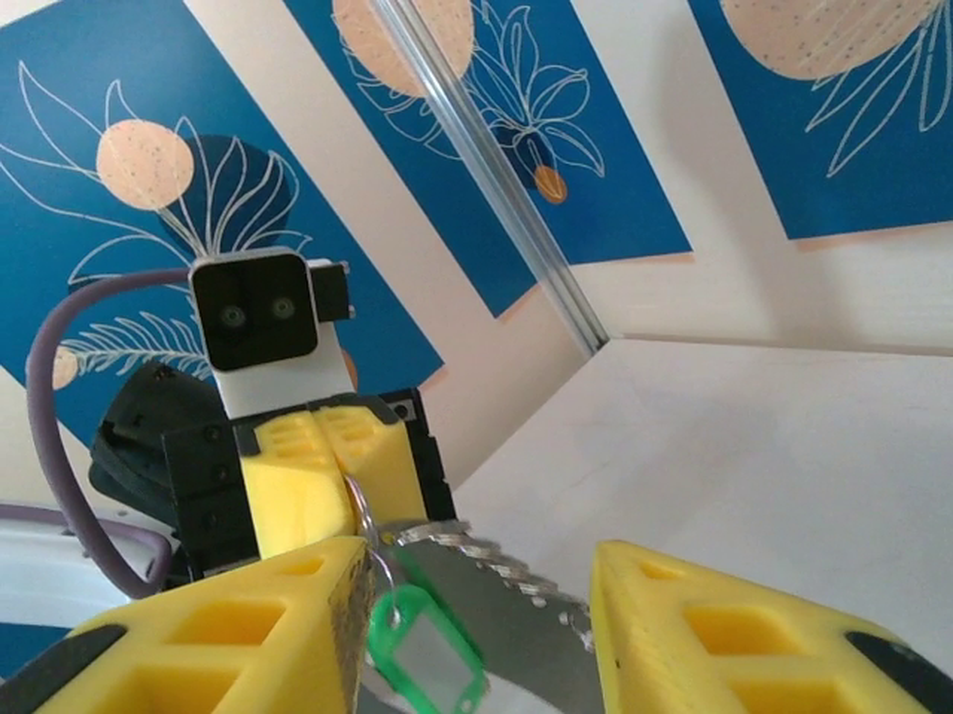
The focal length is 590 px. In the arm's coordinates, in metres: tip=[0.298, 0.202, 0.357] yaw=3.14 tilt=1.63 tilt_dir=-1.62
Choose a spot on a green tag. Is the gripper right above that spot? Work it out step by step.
Green tag: at (425, 655)
Spot straight below the gripper: below the picture
Gap right in the picture ≈ -0.045 m
Gap up in the picture ≈ 0.035 m
Picture right, in the arm's axes = (cos(yaw), sin(yaw)) = (cos(3.14), sin(3.14)) = (-1.000, 0.002)
Picture up, in the arm's axes = (-sin(yaw), cos(yaw)) = (-0.002, -1.000)
Move = gap right · picture right + gap up · picture up = -0.045 · (-1.000, 0.002) + 0.035 · (-0.002, -1.000) = (0.045, -0.035) m
Target = tip + move = (0.298, 0.202) + (0.045, -0.035) = (0.343, 0.167) m
Length of the move = √(0.045² + (-0.035)²) = 0.057 m
Lined up (within 0.02 m)? 0.057 ≥ 0.02, so no
